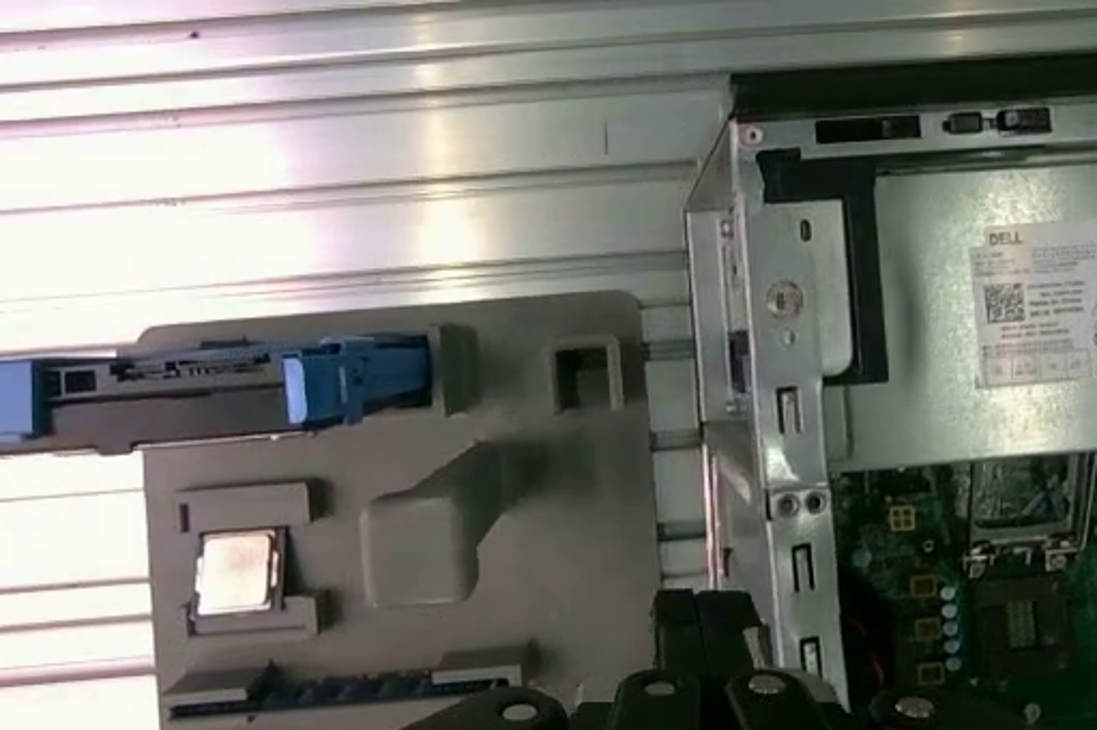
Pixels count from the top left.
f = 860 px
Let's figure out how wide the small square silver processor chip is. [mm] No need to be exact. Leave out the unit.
35

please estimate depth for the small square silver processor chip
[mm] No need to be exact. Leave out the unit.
355

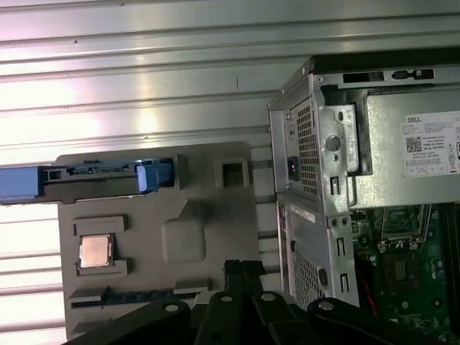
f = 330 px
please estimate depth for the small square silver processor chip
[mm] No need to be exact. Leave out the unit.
355

